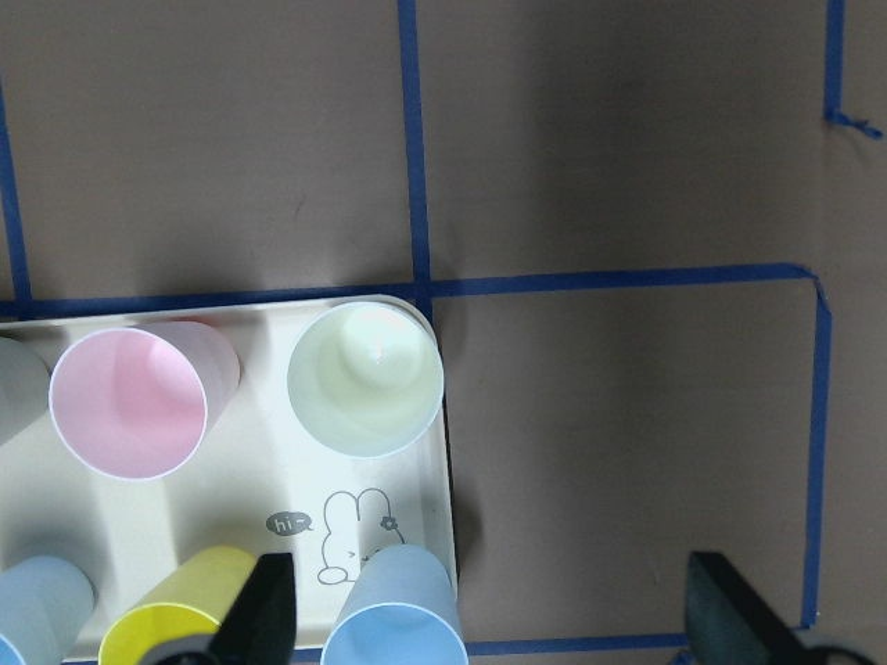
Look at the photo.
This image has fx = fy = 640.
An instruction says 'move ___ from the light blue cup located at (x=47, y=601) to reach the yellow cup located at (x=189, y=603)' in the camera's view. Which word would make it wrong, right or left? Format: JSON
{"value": "left"}

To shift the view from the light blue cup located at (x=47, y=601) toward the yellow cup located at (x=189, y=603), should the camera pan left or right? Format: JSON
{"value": "right"}

